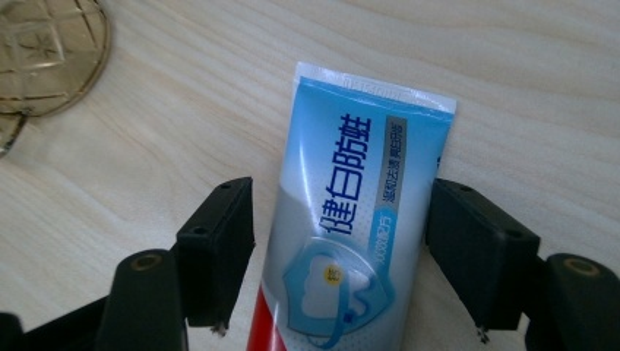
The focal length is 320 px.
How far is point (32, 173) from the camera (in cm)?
14.0
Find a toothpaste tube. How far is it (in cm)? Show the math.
Position in the image: (369, 129)
Edge pixels: (276, 206), (422, 232)
Size in the image = sqrt((422 - 276)^2 + (232 - 206)^2) = 148 px
Actual size ≈ 4.5 cm
Distance from the camera = focal length * actual size / size in the image = 320 * 4.5 / 148 = 9.7 cm
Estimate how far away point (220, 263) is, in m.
0.068
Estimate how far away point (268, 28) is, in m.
0.135
